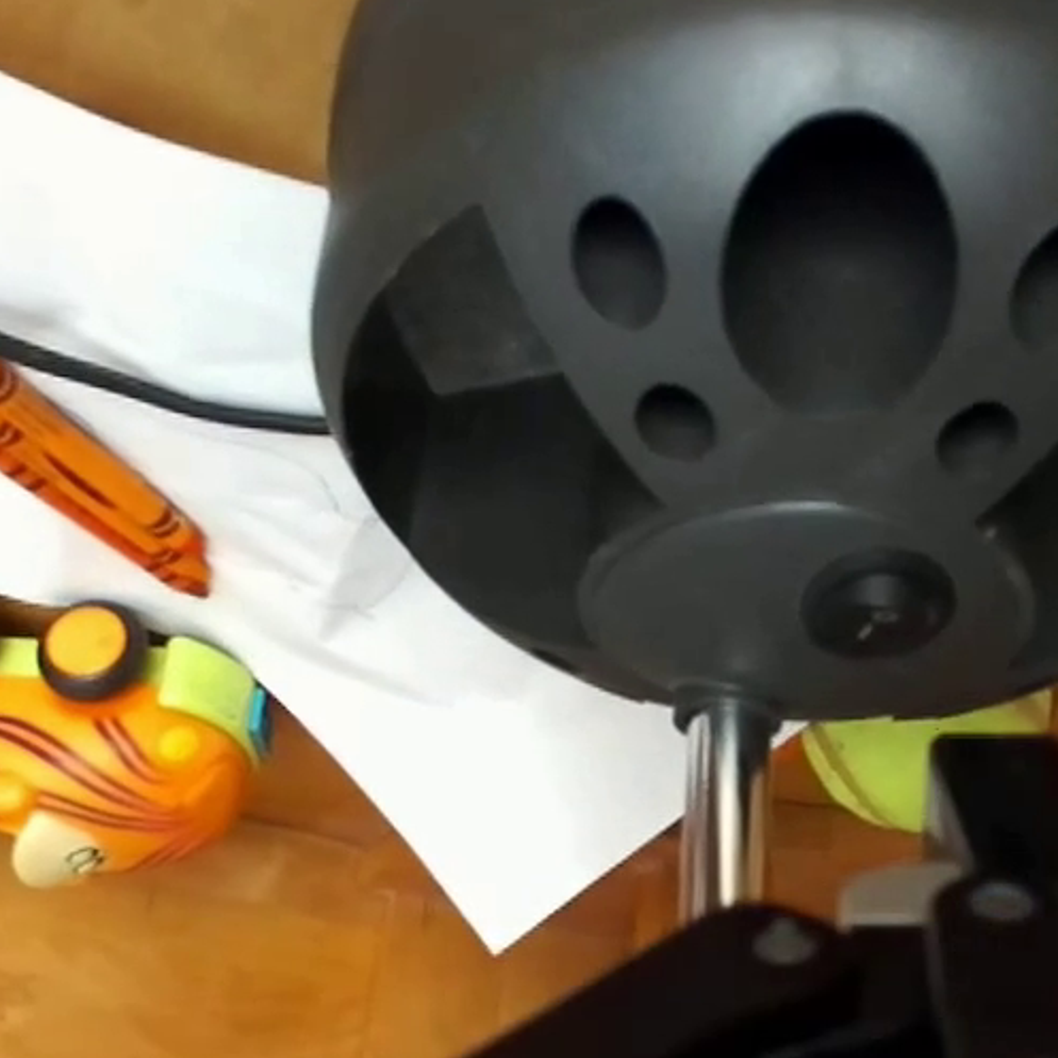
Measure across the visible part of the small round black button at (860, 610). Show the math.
Actual span ≈ 2.2 cm
Edge pixels: (805, 624), (952, 589)
Span in pixels = √((952 − 805)² + (624 − 589)²) = 151 px
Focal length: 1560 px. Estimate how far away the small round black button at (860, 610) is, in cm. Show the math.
Depth = focal length × actual span ÷ span in pixels = 1560 × 2.2 ÷ 151 = 22.7 cm
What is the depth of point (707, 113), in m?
0.19
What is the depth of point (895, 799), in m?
0.39
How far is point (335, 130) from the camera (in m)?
0.25
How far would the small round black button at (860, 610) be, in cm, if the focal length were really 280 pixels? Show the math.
Depth = focal length × actual span ÷ span in pixels = 280 × 2.2 ÷ 151 = 4.1 cm
